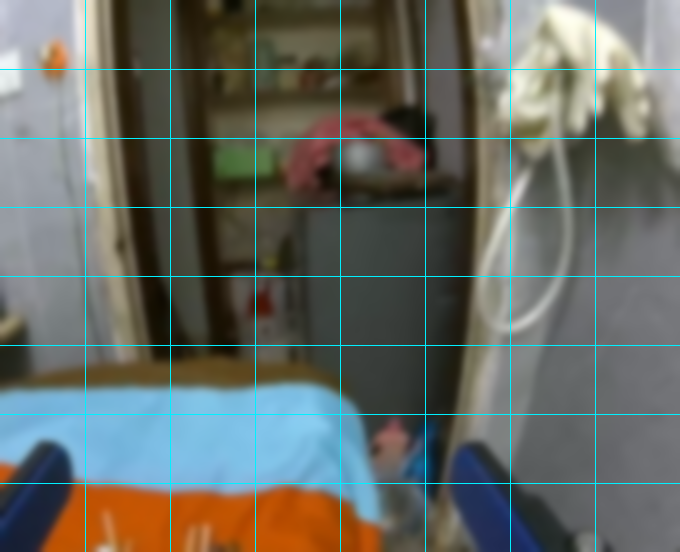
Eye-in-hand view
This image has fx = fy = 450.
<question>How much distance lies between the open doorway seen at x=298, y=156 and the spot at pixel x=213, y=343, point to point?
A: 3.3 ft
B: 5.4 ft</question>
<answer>A</answer>
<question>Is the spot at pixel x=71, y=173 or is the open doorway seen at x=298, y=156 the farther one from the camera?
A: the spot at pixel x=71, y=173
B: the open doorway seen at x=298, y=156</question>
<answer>B</answer>
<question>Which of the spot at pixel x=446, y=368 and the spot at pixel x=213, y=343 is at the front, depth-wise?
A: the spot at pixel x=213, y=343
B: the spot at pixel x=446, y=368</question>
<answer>B</answer>
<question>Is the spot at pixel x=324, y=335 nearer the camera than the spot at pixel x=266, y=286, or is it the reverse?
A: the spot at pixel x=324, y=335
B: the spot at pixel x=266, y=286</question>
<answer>A</answer>
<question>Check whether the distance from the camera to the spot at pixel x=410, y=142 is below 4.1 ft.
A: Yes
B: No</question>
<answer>B</answer>
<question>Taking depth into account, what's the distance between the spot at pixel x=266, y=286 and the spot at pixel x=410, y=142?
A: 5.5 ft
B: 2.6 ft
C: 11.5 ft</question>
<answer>B</answer>
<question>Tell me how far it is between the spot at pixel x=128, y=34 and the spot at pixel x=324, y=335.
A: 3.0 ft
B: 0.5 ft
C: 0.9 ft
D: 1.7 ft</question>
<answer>A</answer>
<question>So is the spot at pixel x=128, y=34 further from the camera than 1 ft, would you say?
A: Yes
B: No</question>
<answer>A</answer>
